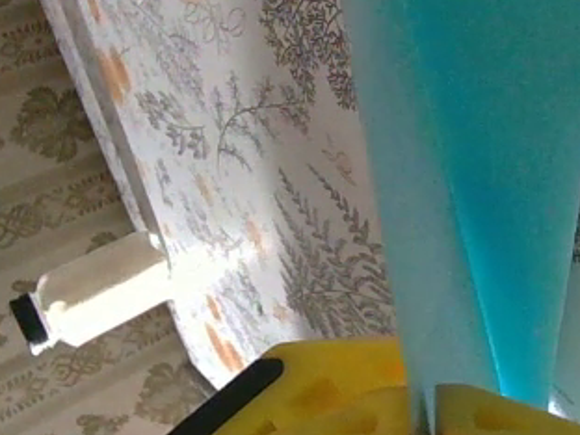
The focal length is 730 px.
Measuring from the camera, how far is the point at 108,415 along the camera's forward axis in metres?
0.737

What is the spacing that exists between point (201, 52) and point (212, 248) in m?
0.152

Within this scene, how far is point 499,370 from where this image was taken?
6.30 inches

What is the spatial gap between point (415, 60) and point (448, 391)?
7.7 cm

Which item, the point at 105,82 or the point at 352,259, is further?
the point at 105,82

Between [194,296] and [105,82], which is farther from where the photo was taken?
[194,296]

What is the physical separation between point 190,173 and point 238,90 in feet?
0.427

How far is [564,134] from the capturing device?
0.128 metres

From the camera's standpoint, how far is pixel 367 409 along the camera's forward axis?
0.085 meters

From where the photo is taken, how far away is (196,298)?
54.2 cm

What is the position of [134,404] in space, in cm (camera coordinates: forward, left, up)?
(74.5, 14.4, -17.5)

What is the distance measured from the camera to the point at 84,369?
72.0 centimetres

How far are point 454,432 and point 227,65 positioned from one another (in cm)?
22.1

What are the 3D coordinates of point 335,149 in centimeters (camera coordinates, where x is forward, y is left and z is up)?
(22.7, -1.4, 2.1)

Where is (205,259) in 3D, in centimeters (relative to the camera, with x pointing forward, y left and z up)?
(46.0, 4.9, -2.4)

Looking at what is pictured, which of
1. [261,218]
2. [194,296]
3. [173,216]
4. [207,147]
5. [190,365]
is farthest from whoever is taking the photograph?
[190,365]

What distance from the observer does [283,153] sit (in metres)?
0.268

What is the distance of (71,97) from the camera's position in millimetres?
677

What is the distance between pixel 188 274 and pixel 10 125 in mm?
245

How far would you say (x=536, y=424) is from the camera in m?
0.077

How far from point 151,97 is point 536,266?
0.299m

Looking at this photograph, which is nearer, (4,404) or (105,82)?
(105,82)

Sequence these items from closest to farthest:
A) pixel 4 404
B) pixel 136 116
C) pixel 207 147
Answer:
pixel 207 147
pixel 136 116
pixel 4 404
